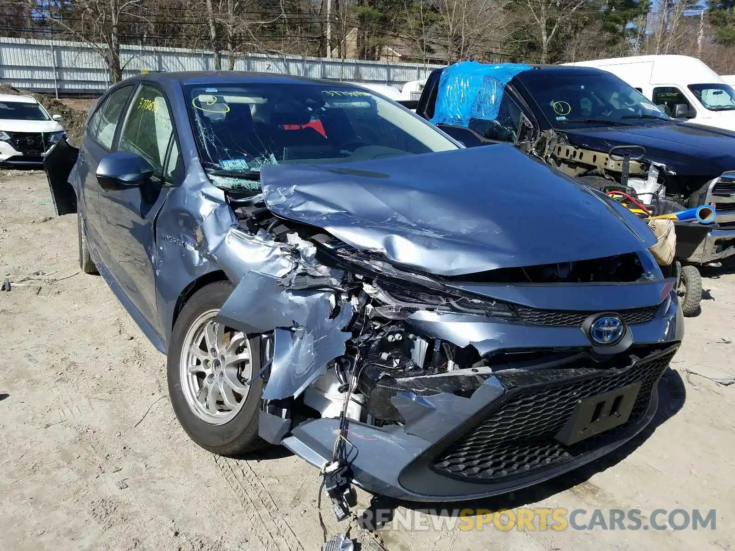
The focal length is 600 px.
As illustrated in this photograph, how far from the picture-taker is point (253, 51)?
80.2 ft

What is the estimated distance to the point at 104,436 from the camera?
3.06 metres

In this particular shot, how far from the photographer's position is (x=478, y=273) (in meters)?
2.34

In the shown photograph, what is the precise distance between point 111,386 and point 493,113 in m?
5.39

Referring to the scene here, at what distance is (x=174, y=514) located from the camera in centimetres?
253

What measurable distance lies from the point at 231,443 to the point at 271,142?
1640 mm

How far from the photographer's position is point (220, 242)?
2.64m

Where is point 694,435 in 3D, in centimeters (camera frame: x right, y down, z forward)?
(172, 84, 316)

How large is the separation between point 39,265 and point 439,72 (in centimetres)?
557

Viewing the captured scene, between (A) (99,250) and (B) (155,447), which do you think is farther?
(A) (99,250)

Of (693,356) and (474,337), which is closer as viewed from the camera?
(474,337)

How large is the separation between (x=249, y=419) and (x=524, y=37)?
36374mm

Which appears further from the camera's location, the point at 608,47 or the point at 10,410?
the point at 608,47

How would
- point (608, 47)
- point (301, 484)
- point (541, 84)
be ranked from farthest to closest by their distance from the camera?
point (608, 47) → point (541, 84) → point (301, 484)

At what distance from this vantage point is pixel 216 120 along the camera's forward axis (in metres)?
3.29

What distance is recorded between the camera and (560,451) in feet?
7.91

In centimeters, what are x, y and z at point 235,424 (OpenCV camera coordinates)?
(-56, 63, 256)

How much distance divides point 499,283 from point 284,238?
0.92 m

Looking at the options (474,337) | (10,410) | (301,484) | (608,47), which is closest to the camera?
(474,337)

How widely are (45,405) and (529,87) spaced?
5876mm

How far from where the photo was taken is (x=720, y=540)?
7.95 feet

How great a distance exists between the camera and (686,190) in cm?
537

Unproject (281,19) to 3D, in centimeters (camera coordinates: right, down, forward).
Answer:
(-400, -1199, 2811)
